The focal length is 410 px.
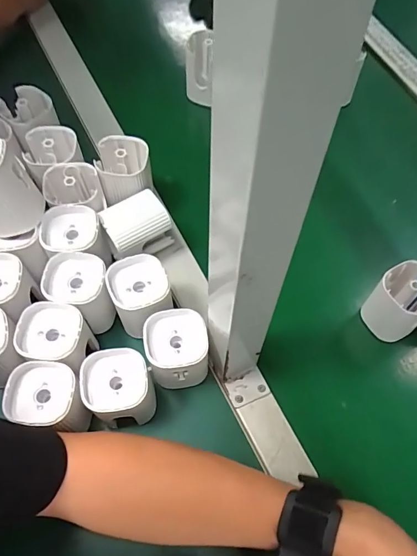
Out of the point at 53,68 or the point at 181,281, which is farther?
the point at 53,68

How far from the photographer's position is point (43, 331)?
36.9 centimetres

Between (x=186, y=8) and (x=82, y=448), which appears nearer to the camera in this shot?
(x=82, y=448)

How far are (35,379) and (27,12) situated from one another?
2.025 feet

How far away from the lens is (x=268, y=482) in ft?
0.837

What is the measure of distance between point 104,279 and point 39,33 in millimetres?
521

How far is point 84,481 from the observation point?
0.270 metres

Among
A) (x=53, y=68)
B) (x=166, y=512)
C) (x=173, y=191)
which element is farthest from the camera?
(x=53, y=68)

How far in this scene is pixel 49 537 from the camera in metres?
0.272

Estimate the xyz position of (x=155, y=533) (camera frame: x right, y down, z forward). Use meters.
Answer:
(-0.039, 0.185, 0.267)

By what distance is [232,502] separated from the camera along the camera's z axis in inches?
9.86

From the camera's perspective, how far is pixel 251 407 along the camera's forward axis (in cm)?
38.4

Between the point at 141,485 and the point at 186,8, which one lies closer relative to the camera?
the point at 141,485

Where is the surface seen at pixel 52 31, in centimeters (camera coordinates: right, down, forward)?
(-23.5, -35.6, 72.8)

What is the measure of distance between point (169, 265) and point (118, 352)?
0.151 meters

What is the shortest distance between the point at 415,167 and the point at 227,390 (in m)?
0.357

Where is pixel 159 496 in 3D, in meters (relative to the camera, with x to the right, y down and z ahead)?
(-0.034, 0.153, 0.262)

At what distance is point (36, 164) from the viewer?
47.2cm

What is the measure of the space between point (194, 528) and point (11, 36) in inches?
28.63

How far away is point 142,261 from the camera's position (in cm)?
40.4

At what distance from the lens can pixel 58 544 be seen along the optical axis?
275 mm

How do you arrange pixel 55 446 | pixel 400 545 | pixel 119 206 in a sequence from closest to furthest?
pixel 400 545 < pixel 55 446 < pixel 119 206

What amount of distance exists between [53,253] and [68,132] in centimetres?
16.0
